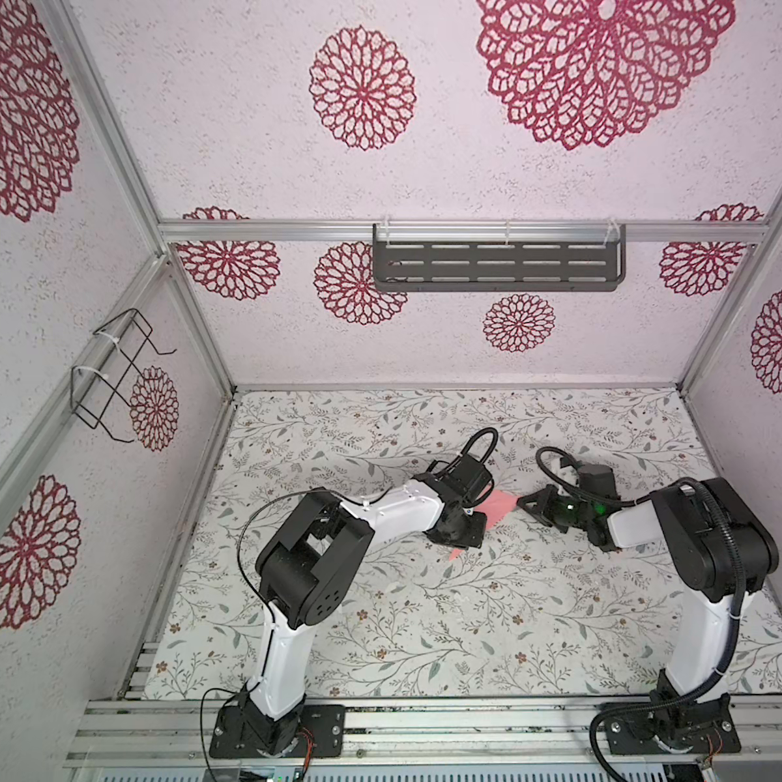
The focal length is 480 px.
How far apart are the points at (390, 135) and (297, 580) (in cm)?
74.2
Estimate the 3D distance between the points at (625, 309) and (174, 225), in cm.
97.0
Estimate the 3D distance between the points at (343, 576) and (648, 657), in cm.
59.8
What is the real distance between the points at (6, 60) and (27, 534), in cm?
62.6
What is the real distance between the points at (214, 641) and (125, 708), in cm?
15.6
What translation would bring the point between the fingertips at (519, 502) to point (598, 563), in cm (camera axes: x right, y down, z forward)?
14.0, 10.8, -8.0
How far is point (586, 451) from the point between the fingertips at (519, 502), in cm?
21.9
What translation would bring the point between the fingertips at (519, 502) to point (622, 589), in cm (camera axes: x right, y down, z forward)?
17.2, 14.7, -11.6
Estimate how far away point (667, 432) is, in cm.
115.6
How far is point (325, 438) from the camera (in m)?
1.139
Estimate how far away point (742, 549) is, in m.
0.540
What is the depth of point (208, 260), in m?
1.007
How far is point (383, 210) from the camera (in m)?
0.931
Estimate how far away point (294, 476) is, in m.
1.071
